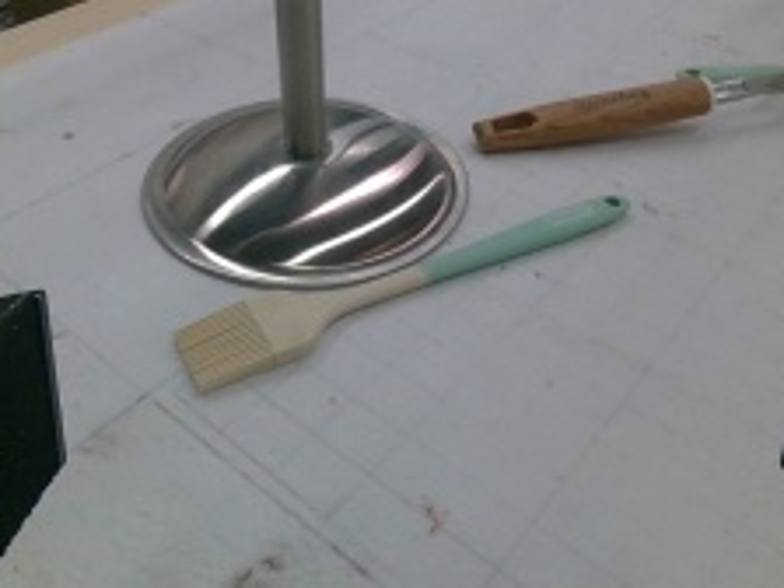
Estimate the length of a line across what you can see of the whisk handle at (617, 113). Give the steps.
Real span ≈ 12.1 cm
Opposite edges: (479, 139), (713, 96)
Span in pixels = sqrt((713 - 479)^2 + (139 - 96)^2) = 238 px
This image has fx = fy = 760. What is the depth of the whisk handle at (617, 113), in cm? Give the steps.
Distance = focal length * real span / span in pixels = 760 * 12.1 / 238 = 38.6 cm
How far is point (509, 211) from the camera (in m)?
0.338
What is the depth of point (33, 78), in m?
0.427
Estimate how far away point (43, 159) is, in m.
0.367
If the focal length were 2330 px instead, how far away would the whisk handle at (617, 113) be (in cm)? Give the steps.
Distance = focal length * real span / span in pixels = 2330 * 12.1 / 238 = 118.5 cm
